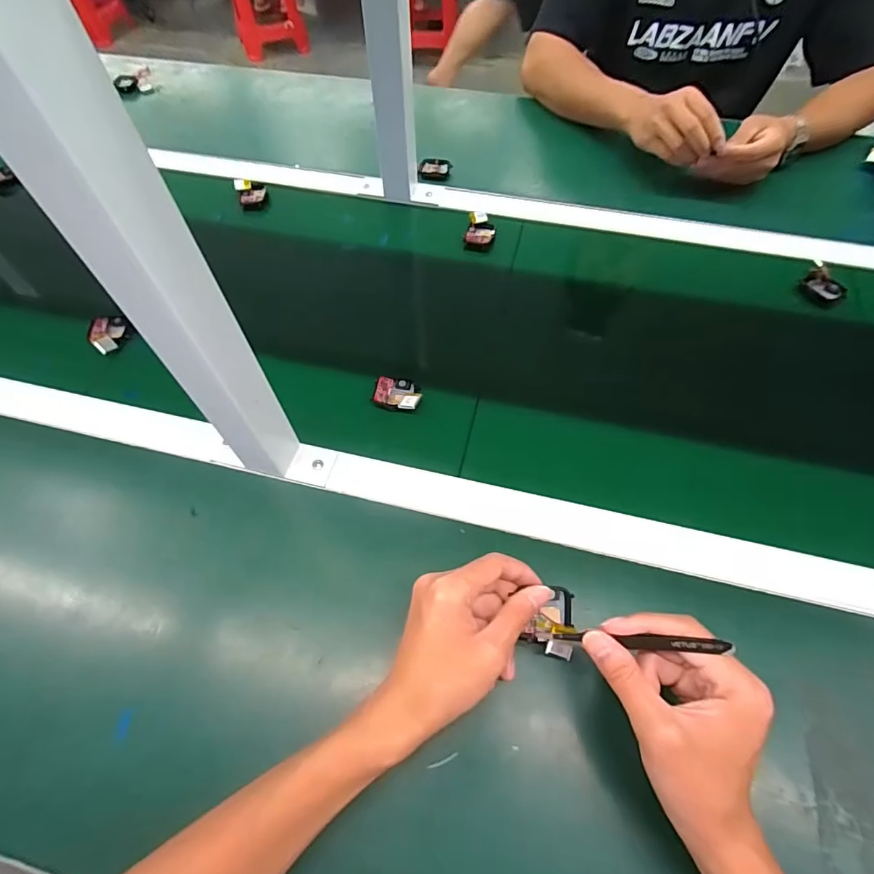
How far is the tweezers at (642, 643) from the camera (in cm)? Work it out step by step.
Edges: (553, 638), (732, 645)
True size parallel to the image plane ~ 11.4 cm
Size in the image = sqrt((732 - 553)**2 + (645 - 638)**2) = 179 px
Focal length ~ 470 px
Distance from the camera = focal length * true size / size in the image = 470 * 11.4 / 179 = 29.9 cm
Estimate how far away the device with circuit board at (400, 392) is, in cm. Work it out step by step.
Edges: (373, 390), (422, 397)
True size parallel to the image plane ~ 5.1 cm
Size in the image = sqrt((422 - 373)**2 + (397 - 390)**2) = 49 px
Distance from the camera = focal length * true size / size in the image = 470 * 5.1 / 49 = 48.9 cm
